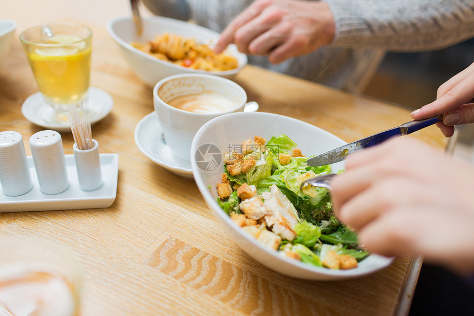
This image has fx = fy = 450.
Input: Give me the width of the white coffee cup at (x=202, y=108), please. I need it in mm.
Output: Approx. 104 millimetres
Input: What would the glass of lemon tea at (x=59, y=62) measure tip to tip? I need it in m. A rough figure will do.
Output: Approx. 0.12 metres
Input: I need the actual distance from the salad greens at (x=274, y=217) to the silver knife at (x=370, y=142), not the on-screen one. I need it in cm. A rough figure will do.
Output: Approx. 13 centimetres
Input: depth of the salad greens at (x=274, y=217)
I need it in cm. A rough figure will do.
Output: Approx. 42 centimetres
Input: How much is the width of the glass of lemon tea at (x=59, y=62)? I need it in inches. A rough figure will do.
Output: Approx. 3 inches
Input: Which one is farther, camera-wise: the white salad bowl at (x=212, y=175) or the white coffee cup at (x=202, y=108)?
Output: The white coffee cup
